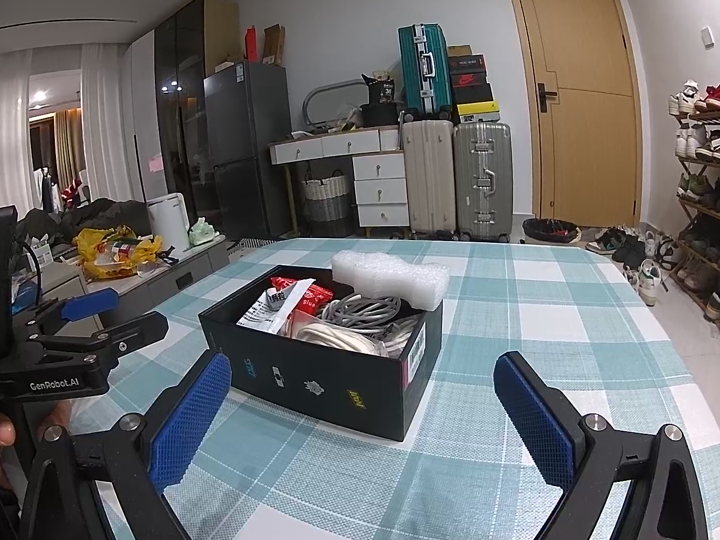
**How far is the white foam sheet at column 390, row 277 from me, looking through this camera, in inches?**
Roughly 9.2 inches.

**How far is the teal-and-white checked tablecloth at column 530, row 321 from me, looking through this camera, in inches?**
Roughly 12.5 inches.

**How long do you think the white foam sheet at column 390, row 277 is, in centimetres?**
9.4 centimetres end to end.

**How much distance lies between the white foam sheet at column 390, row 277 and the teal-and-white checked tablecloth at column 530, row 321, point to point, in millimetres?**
Around 192 millimetres.

